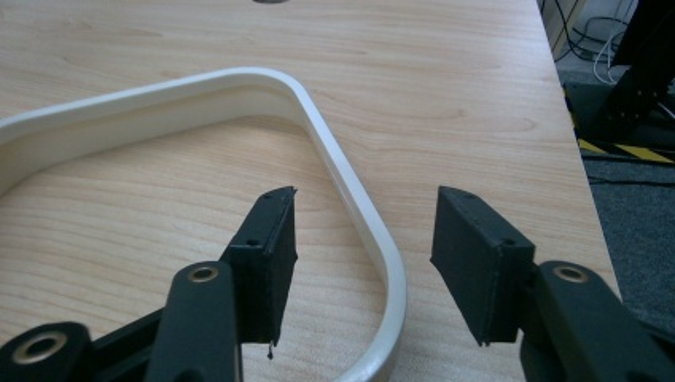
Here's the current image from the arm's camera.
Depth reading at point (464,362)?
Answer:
126 millimetres
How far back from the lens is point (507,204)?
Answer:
171 millimetres
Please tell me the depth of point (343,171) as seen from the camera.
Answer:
154 millimetres
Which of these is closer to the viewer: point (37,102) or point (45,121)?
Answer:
point (45,121)
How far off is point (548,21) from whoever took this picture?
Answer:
1286 millimetres
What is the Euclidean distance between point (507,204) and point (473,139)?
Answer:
48 millimetres
